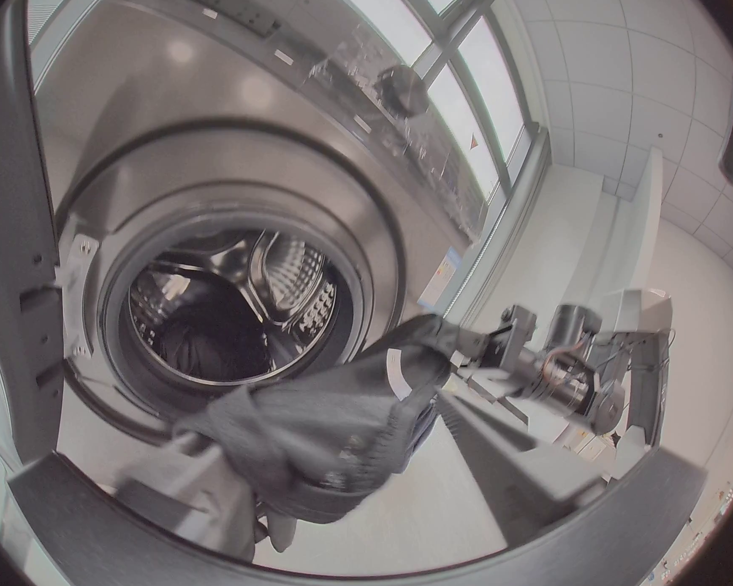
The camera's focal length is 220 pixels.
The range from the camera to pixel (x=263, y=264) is 482 millimeters.
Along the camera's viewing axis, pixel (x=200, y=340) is 393 millimeters out.
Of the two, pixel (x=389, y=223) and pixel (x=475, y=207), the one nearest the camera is pixel (x=389, y=223).
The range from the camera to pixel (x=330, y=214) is 216 millimeters.
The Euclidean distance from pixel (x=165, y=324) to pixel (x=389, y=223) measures 521 millimeters.
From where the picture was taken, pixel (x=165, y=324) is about 378 millimeters away.
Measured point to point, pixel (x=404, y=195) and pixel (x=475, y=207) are 176 millimeters apart.
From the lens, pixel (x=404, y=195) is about 245 millimeters away.
